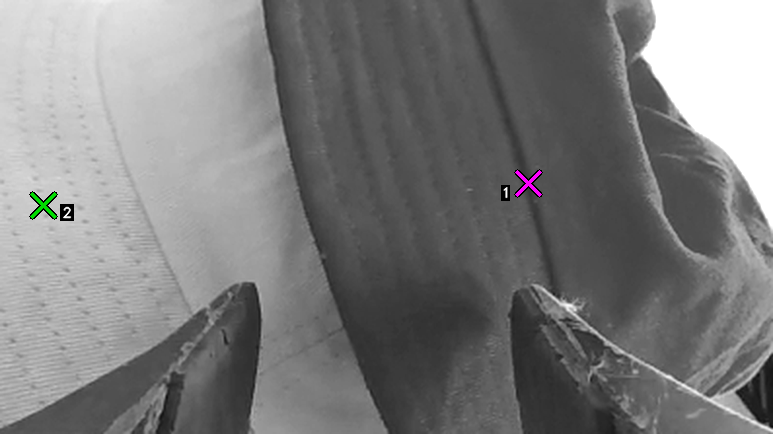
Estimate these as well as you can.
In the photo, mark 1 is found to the right of the gripper.
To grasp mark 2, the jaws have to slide left.
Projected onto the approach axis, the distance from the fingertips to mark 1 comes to 0.026 m.
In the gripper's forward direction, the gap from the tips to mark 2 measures 0.015 m.
